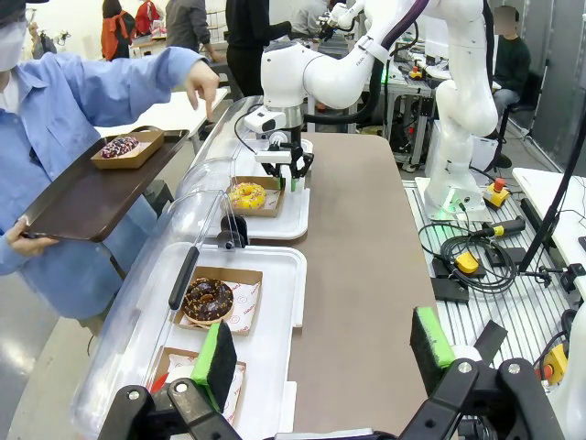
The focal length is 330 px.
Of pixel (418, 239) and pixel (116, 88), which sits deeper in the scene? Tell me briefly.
Pixel (418, 239) is deeper.
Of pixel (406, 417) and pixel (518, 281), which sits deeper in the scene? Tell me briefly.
Pixel (518, 281) is deeper.
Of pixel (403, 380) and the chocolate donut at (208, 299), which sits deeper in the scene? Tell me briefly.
The chocolate donut at (208, 299) is deeper.
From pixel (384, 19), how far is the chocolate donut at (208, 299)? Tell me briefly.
That's roughly 606 millimetres.
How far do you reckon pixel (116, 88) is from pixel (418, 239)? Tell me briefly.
About 743 millimetres, straight-line.
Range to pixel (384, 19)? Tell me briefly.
Roughly 521 millimetres from the viewpoint.
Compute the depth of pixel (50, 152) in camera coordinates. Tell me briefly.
Looks like 502 millimetres.
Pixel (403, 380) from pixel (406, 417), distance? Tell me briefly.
roughly 64 millimetres
